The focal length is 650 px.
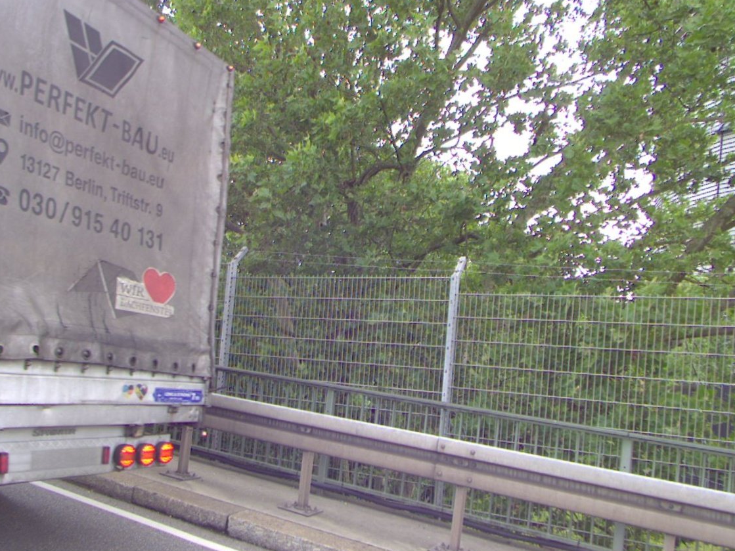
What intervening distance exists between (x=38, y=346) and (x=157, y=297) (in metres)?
0.97

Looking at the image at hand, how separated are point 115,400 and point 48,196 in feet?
3.76

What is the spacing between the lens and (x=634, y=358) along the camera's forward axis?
20.0 feet

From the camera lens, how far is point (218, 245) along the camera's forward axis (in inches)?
176

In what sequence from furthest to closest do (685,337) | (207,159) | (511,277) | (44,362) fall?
1. (511,277)
2. (685,337)
3. (207,159)
4. (44,362)

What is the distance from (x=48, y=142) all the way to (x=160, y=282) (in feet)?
3.54

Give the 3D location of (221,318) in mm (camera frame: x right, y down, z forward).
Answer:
(-1029, 290, 4457)

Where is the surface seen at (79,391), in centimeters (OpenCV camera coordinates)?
(-156, 60, 331)

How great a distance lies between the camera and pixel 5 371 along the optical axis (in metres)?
2.95

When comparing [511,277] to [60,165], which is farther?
[511,277]

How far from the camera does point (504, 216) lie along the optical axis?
834cm

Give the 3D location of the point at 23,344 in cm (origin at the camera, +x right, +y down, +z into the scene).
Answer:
(-170, 32, 304)

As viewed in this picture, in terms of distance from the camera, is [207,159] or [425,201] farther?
[425,201]

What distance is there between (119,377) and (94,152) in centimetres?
124

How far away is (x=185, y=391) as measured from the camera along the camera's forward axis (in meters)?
4.10

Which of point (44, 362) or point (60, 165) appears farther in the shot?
point (60, 165)

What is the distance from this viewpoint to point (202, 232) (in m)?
4.38

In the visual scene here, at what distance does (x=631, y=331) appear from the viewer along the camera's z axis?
19.3ft

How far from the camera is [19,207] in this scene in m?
3.15

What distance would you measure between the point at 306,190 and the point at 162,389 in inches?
162

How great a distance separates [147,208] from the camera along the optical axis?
3950mm

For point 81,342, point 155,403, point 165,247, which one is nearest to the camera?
point 81,342

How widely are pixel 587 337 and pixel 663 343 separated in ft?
2.04
